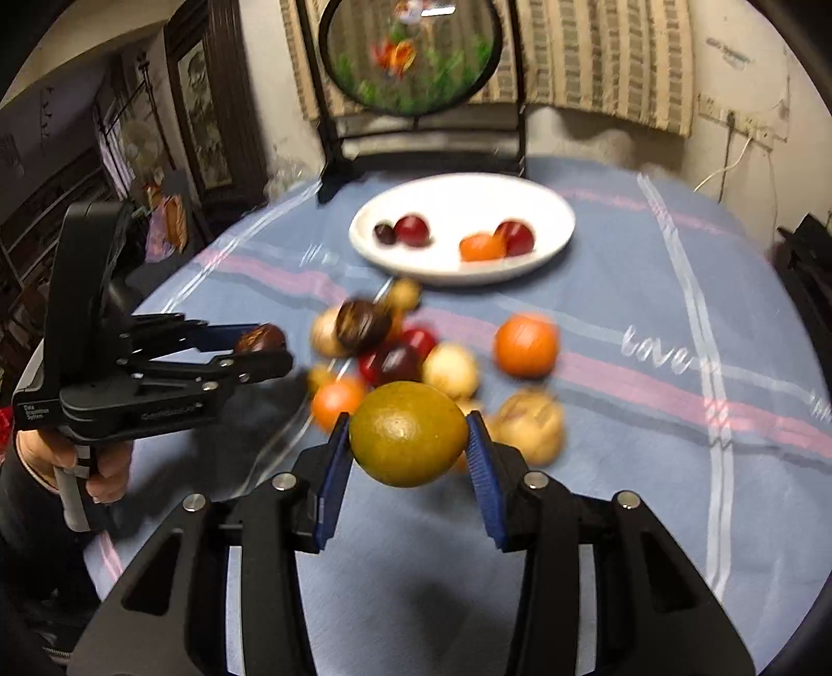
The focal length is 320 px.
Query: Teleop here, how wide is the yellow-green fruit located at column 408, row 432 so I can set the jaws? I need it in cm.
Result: Around 3.5 centimetres.
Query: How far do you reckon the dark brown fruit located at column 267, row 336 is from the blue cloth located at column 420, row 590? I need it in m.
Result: Around 0.172 metres.
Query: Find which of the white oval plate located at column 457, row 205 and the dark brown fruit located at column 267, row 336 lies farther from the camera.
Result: The white oval plate.
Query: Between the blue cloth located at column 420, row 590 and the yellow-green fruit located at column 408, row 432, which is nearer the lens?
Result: The yellow-green fruit.
